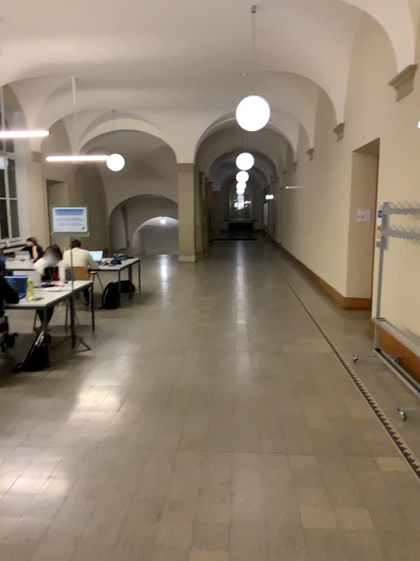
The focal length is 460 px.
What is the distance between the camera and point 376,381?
460 centimetres

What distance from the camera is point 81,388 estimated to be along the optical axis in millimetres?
4496

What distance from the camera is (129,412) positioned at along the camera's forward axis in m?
3.98

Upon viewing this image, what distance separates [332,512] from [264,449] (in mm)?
788

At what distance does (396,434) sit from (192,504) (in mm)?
1756

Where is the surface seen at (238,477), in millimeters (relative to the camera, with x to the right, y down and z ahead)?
(191, 1324, 3023)

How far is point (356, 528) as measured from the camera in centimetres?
254

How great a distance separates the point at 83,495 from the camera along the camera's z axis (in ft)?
9.26

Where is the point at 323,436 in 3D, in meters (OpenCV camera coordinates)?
(0.89, 1.25, 3.58)

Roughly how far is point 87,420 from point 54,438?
1.12 feet

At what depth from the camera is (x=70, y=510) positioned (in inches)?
106

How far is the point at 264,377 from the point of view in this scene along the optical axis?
4.77 meters

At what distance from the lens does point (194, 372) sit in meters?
4.89

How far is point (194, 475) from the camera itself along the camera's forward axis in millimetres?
3049

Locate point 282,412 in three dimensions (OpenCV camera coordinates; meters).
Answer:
(0.63, 1.19, 4.01)
